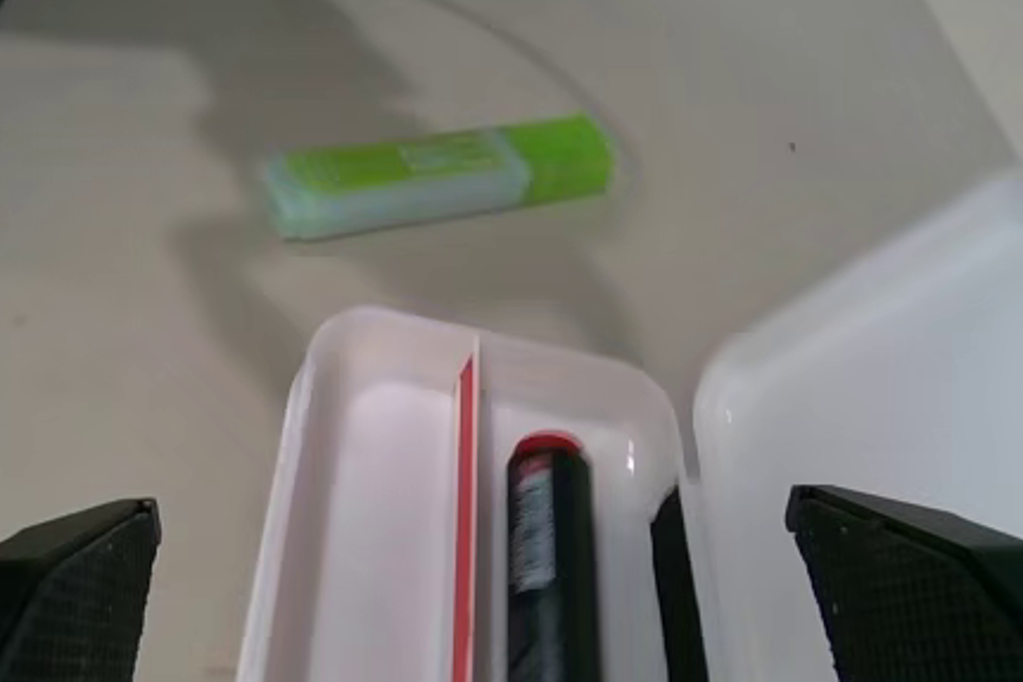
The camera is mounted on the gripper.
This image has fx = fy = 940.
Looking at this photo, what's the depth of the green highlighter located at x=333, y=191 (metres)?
Approx. 0.253 metres.

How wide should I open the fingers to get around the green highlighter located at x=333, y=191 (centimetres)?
Approx. 2.4 centimetres.

